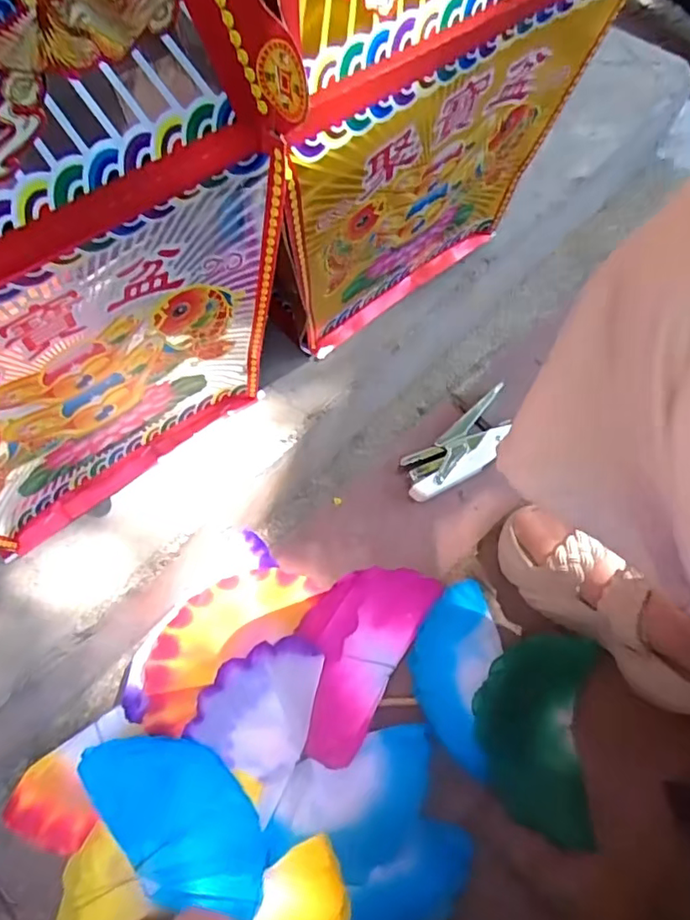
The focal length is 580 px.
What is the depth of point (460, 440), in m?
0.598
